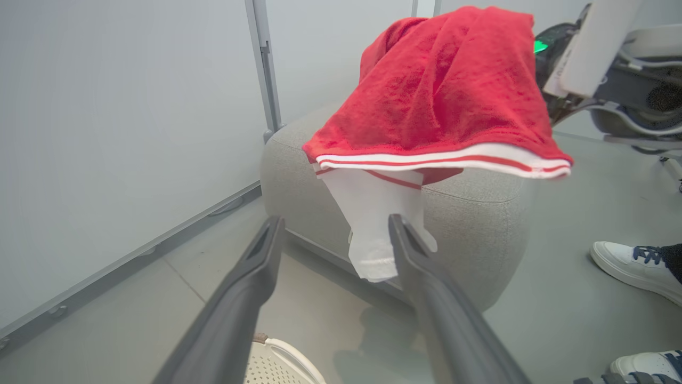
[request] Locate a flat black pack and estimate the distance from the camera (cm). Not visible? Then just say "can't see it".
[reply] can't see it
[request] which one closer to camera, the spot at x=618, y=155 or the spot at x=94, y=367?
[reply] the spot at x=94, y=367
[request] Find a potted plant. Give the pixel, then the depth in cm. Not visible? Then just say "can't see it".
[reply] can't see it
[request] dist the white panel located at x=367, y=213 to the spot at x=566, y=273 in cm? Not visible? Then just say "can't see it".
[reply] 69.5 cm
